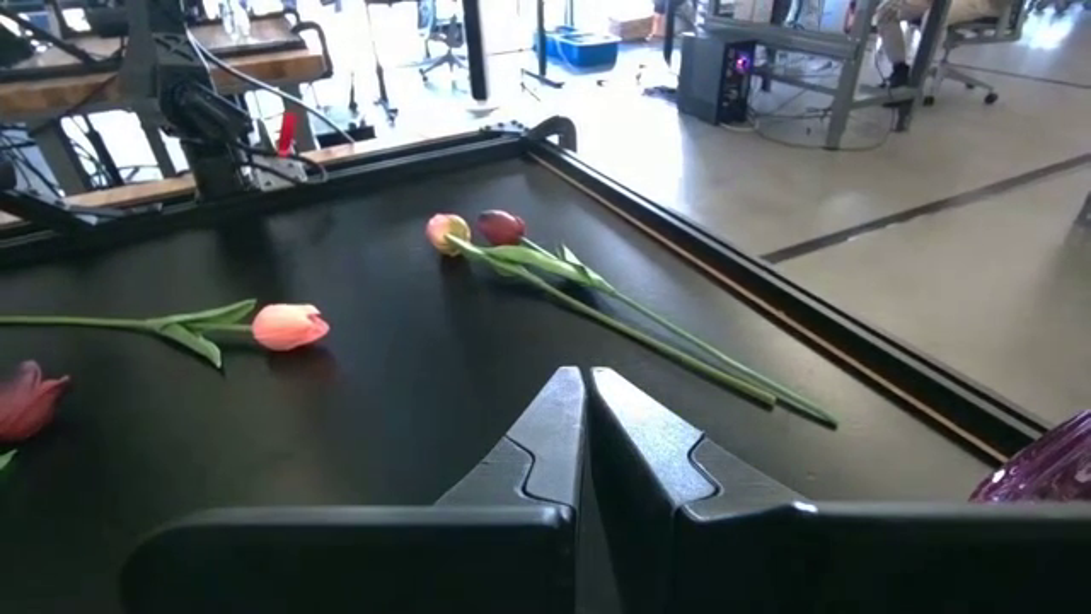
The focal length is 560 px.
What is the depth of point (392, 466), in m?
0.306
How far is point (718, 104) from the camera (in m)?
3.301
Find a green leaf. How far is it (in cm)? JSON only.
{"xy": [173, 331], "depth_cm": 40.7}
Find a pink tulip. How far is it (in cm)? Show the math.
Position in the image: (290, 326)
Edge pixels: (253, 327), (329, 327)
Span in the image = 329 - 253 = 76 px
True span ≈ 5.1 cm
Distance = focal length × true span / span in the image = 560 × 5.1 / 76 = 37.6 cm
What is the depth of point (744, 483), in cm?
6.2
